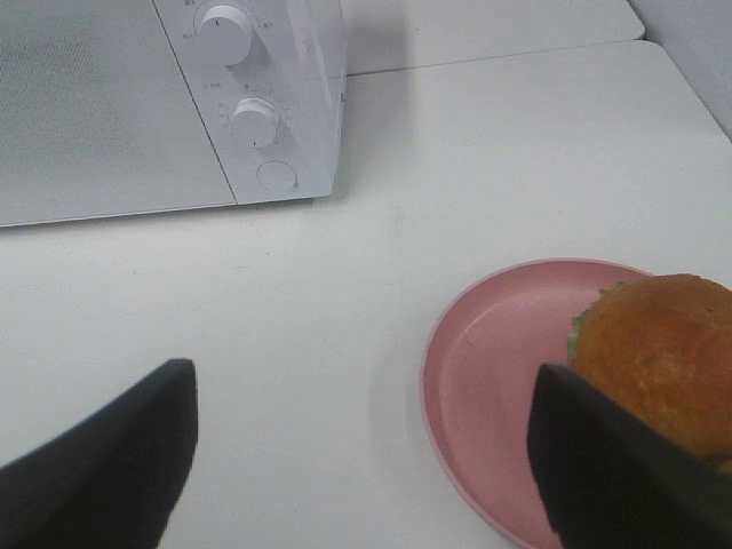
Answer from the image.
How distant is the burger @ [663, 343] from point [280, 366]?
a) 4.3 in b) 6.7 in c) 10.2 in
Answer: c)
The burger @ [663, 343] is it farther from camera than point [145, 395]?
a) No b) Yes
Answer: b)
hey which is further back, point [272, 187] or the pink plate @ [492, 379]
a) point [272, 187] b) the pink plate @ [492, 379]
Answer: a)
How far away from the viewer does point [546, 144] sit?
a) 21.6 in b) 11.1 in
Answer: a)
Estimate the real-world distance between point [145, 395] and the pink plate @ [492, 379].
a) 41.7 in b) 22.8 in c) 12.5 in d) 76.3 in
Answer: c)
